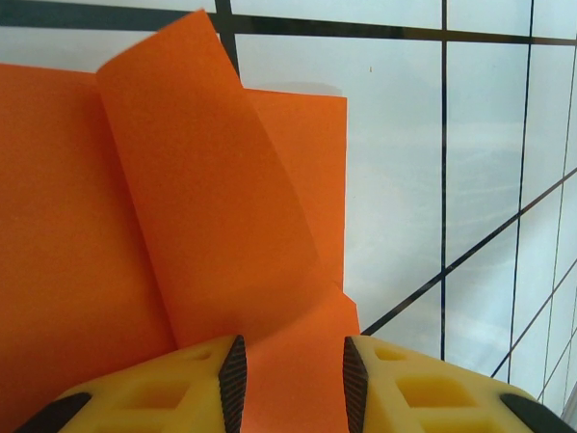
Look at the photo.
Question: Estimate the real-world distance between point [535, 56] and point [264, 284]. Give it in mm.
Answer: roughly 222 mm

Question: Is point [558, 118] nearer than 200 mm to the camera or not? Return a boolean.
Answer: false

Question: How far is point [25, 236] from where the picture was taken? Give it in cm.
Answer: That's 6.3 cm.

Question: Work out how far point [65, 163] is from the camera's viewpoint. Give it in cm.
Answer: That's 6.5 cm.

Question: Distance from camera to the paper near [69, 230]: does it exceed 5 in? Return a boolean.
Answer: false

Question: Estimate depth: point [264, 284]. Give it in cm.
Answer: Roughly 8.9 cm.

